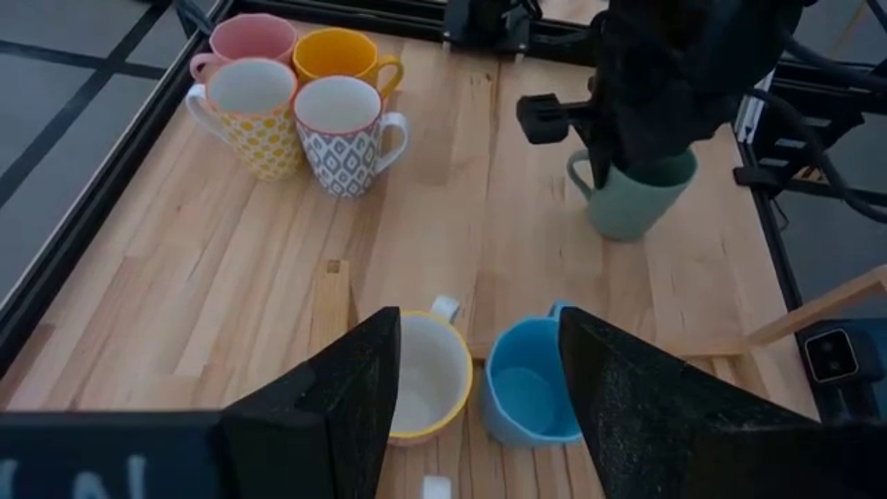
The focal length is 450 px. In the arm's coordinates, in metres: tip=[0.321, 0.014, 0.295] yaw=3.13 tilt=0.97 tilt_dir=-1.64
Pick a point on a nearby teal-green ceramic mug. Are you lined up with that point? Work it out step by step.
Nearby teal-green ceramic mug: at (631, 201)
Going straight down, the gripper lands: below the image
Error right in the image: about 0.188 m
Error up in the image: about 0.252 m
Image right, in the arm's axes = (cos(yaw), sin(yaw)) = (cos(3.13), sin(3.13)) = (-1.000, 0.012)
Image up, in the arm's axes = (-sin(yaw), cos(yaw)) = (-0.012, -1.000)
Move = error right * image right + error up * image up = 0.188 * (-1.000, 0.012) + 0.252 * (-0.012, -1.000) = (-0.191, -0.250) m
Goal = tip + move = (0.321, 0.014) + (-0.191, -0.250) = (0.130, -0.236) m
Length of the move = sqrt((-0.191)^2 + (-0.250)^2) = 0.315 m
Lined up (within 0.02 m)? 0.315 >= 0.02, so no
